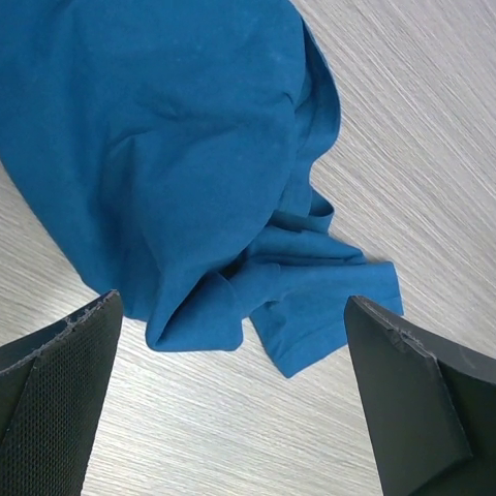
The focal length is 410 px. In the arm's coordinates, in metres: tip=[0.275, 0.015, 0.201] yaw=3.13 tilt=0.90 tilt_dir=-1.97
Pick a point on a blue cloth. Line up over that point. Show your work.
Blue cloth: pixel (158, 128)
Spot straight below the gripper: (159, 269)
Offset right in the image ≈ 0.014 m
Offset up in the image ≈ 0.097 m
Image right, in the arm's axes = (cos(yaw), sin(yaw)) = (cos(3.13), sin(3.13)) = (-1.000, 0.012)
Image up, in the arm's axes = (-sin(yaw), cos(yaw)) = (-0.012, -1.000)
Move = offset right · image right + offset up · image up = 0.014 · (-1.000, 0.012) + 0.097 · (-0.012, -1.000) = (-0.015, -0.097) m
Target = tip + move = (0.275, 0.015) + (-0.015, -0.097) = (0.260, -0.082) m
Distance to move = √((-0.015)² + (-0.097)²) = 0.098 m
Lined up before the move (within 0.02 m)? 0.098 ≥ 0.02, so no
